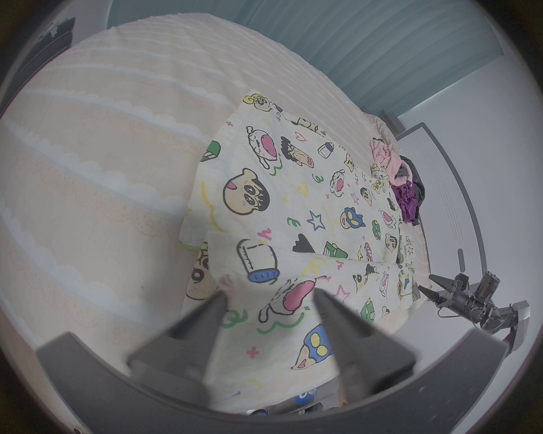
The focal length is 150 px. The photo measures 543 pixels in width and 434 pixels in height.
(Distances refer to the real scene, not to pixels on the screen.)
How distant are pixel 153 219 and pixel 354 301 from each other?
21.5cm

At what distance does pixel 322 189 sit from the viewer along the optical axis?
199mm

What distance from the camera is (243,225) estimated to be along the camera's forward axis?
106mm

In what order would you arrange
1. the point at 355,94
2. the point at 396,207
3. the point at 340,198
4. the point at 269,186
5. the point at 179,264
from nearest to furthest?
the point at 179,264 → the point at 269,186 → the point at 340,198 → the point at 396,207 → the point at 355,94

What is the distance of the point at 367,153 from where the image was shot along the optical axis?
44.1 cm

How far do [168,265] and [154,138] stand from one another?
0.110m

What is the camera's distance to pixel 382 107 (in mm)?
1126

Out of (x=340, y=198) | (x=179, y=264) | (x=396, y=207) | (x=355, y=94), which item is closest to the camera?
(x=179, y=264)

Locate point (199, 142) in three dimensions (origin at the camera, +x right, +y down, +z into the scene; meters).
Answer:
(-0.069, -0.071, 0.123)

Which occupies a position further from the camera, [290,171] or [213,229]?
[290,171]

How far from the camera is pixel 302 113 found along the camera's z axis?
0.262m

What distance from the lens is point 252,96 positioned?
0.178 metres

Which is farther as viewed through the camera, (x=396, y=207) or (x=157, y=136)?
(x=396, y=207)

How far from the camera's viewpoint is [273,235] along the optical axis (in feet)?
0.388

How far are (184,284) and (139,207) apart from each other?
0.063m

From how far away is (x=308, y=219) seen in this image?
0.537ft

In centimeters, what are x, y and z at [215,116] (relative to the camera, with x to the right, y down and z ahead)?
(-6.4, -11.6, 14.3)

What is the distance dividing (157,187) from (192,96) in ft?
0.433

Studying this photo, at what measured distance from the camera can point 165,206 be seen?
94mm

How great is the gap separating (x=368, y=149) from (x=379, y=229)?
0.375 m

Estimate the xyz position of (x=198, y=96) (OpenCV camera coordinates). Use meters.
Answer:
(-0.090, -0.150, 0.139)

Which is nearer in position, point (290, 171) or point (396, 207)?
point (290, 171)

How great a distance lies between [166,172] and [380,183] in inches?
18.11
